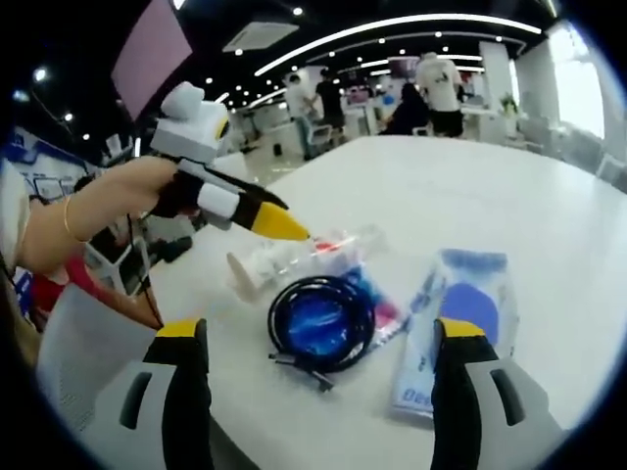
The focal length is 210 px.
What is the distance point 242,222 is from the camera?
15.5 centimetres

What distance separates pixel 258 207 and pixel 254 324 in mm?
169

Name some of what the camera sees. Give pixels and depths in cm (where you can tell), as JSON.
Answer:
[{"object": "blue-and-white packet", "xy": [460, 313], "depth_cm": 16.8}, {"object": "black cable coil", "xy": [321, 321]}]

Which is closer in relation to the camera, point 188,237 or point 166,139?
point 166,139

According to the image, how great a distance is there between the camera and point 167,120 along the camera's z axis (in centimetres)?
13.3

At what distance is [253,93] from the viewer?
4.01m

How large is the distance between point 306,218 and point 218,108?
305 mm

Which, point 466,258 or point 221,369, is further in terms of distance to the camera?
point 466,258

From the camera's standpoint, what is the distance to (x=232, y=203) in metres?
0.15

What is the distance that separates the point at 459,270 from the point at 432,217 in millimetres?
141

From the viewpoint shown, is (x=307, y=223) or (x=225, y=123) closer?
(x=225, y=123)

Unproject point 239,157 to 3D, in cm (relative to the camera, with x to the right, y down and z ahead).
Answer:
(-80.9, -76.5, 194.1)

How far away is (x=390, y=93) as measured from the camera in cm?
340.9

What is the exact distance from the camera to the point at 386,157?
675mm

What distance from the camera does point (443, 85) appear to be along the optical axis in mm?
1579

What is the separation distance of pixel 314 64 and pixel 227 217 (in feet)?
17.28

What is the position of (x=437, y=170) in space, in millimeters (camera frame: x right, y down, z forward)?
(334, -169, 495)

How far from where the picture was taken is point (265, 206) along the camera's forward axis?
0.507 feet
